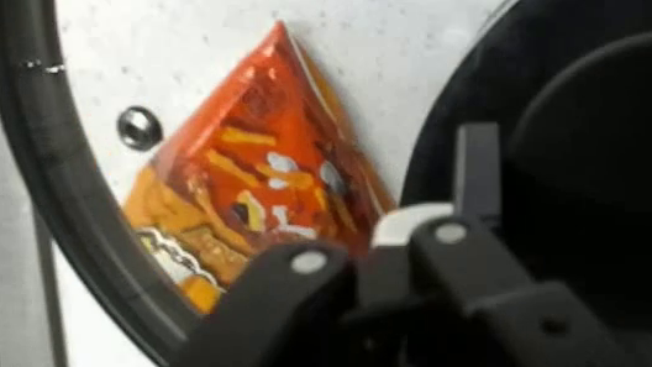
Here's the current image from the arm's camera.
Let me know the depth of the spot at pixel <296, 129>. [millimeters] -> 355 mm.
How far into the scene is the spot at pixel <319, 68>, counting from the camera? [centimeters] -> 37.6 cm.
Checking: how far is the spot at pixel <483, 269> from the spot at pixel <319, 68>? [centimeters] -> 27.1 cm.
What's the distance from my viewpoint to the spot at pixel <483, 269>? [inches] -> 4.4 in.
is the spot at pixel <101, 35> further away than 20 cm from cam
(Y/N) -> Y.
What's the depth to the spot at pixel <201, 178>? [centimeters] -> 34.5 cm.
